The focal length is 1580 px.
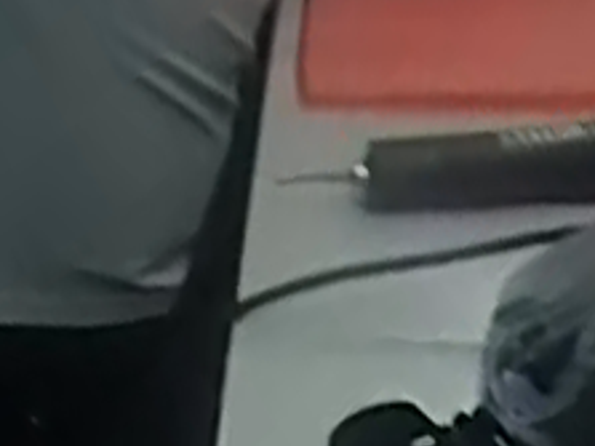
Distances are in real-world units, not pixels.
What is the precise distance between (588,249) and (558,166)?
16.8 centimetres

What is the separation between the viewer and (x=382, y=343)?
25.33 inches

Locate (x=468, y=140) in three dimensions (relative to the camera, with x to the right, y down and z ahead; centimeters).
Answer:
(8.5, -4.1, 78.7)

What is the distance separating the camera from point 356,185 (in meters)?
0.794

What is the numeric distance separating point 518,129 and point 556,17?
413 millimetres

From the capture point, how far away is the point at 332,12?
1.056 meters

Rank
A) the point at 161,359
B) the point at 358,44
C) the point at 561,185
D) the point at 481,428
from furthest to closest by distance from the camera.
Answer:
the point at 161,359 > the point at 358,44 > the point at 561,185 > the point at 481,428

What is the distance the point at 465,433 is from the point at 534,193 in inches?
8.90

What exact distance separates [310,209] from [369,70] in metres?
0.296

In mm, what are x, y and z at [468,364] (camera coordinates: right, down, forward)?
(70, 58, 649)

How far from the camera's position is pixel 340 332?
64.3cm

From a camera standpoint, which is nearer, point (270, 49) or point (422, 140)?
point (422, 140)

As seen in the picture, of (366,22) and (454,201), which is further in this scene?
(366,22)

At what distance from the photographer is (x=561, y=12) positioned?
117.7cm

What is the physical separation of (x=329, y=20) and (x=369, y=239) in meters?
0.298

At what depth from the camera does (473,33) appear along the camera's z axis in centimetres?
113.2

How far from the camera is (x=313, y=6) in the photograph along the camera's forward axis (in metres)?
1.042

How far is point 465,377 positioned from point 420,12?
49.7 centimetres

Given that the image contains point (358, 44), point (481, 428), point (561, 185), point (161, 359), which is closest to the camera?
point (481, 428)

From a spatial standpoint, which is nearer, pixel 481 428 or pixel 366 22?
pixel 481 428

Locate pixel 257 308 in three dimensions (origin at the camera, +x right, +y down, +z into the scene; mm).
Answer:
(-17, 36, 671)

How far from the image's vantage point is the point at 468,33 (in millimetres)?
1129

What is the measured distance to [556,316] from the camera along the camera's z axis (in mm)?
622
